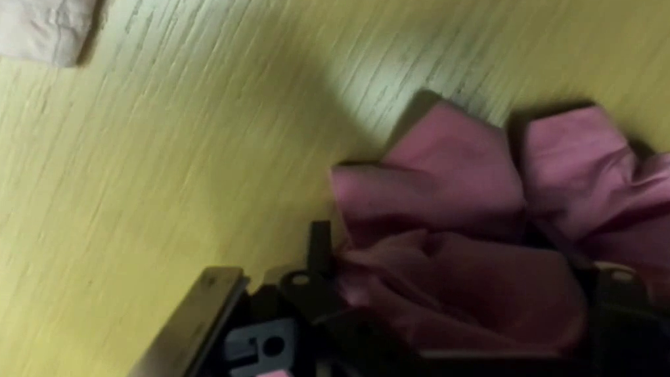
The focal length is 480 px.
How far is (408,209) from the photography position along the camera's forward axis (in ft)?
0.602

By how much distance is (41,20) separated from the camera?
0.533ft

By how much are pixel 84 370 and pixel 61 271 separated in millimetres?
47

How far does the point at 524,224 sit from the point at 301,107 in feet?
0.319

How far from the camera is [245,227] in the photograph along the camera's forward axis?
0.197 m

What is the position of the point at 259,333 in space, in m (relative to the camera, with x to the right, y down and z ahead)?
(-0.017, 0.033, 0.110)

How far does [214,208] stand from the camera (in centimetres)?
19.4

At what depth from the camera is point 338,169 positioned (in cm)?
18.6

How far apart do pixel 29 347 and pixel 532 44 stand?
0.238 meters

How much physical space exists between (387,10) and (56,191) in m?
0.142

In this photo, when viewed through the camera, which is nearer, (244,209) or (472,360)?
(472,360)

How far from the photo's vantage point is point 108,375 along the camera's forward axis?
0.210 m

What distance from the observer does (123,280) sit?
0.651ft

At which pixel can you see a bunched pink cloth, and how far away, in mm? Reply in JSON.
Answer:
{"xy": [472, 201], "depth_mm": 182}

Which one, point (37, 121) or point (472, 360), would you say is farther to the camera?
point (37, 121)

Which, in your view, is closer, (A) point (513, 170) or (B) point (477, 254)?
(B) point (477, 254)

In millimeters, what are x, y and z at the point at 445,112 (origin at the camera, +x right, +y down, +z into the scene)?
(42, -29, 182)

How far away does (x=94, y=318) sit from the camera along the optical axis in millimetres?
202
